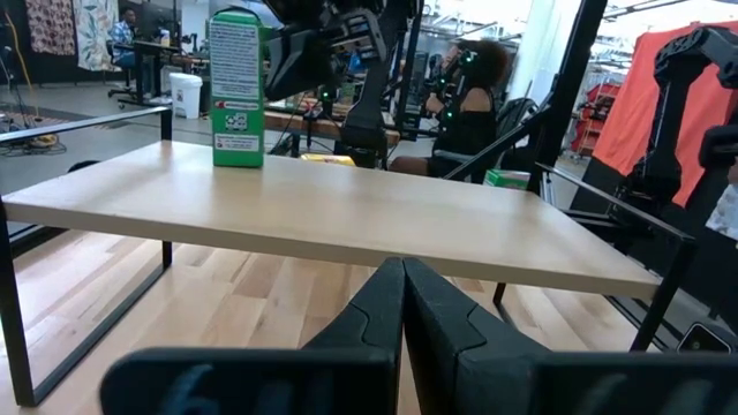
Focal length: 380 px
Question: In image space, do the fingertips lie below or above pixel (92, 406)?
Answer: Above.

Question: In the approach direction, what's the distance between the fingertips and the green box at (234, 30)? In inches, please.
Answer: 8.9 in.

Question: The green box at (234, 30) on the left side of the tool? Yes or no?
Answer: Yes.

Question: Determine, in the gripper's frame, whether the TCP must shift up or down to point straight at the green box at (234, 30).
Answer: Up.

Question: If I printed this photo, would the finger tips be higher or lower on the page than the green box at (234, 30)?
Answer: Lower.

